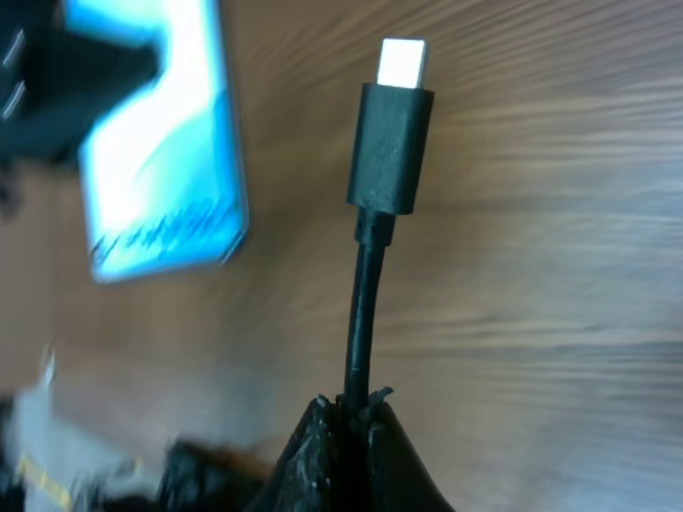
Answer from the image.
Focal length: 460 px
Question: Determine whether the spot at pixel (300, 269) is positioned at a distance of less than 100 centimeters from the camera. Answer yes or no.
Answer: Yes

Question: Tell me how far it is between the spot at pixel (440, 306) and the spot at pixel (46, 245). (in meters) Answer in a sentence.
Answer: The spot at pixel (440, 306) and the spot at pixel (46, 245) sit about 0.774 meters from each other.

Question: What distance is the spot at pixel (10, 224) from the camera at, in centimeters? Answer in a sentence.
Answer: The spot at pixel (10, 224) sits 80.8 centimeters from the camera.

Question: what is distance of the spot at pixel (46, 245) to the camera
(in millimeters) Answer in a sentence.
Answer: The camera sees the spot at pixel (46, 245) at a depth of 851 millimeters.

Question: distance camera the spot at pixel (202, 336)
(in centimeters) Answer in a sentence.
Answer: The z-distance from the camera to the spot at pixel (202, 336) is 58.3 centimeters.

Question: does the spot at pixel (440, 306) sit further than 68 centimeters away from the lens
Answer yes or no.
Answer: No

